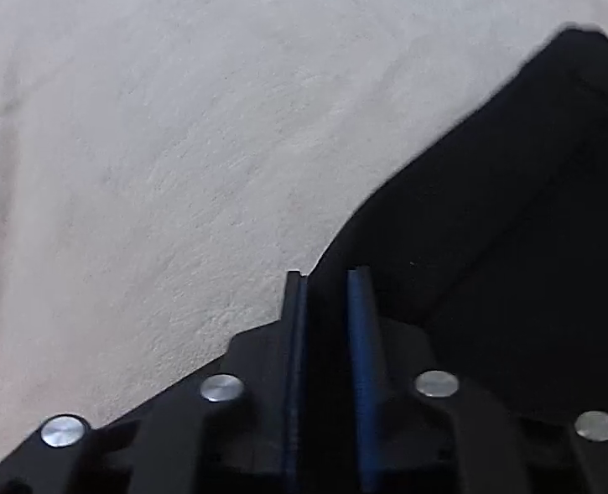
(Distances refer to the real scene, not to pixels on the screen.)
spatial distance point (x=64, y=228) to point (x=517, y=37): 15.9 centimeters
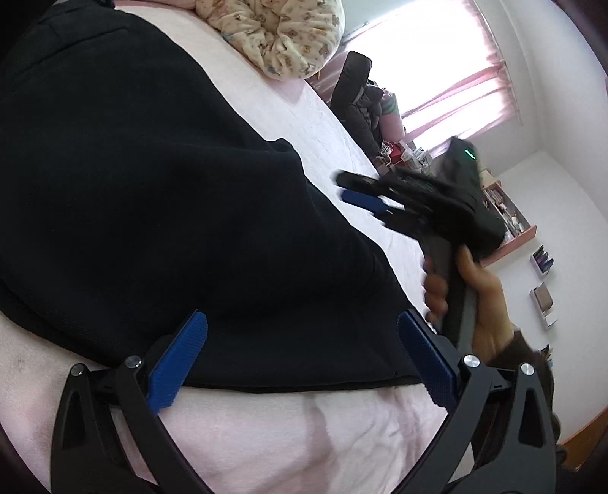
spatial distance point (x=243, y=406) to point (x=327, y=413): 7.3 centimeters
